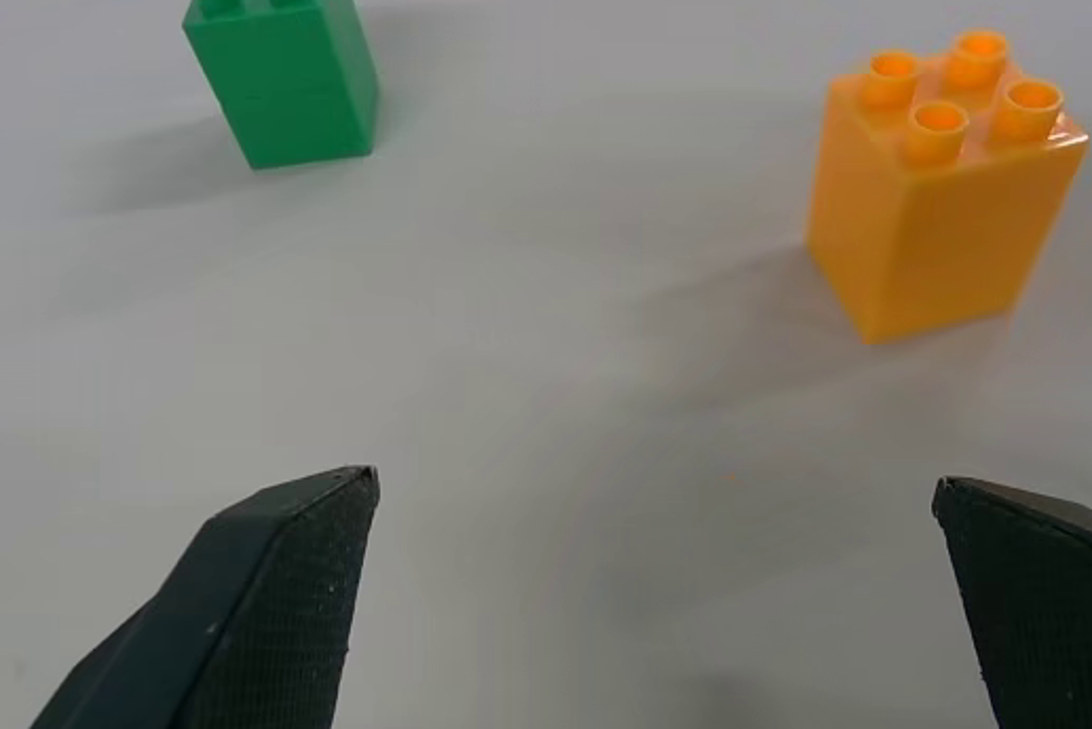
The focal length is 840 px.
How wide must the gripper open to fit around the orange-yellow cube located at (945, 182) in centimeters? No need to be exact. 5 centimetres
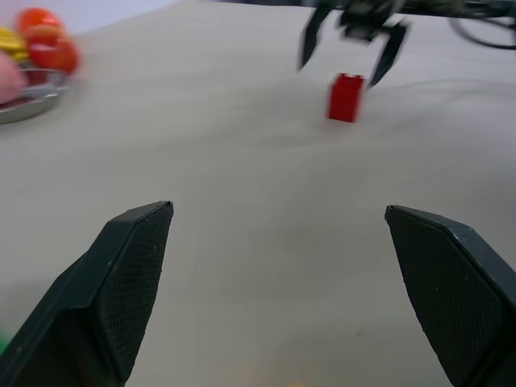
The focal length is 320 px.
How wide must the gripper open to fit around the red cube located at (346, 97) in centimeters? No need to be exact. 3 centimetres
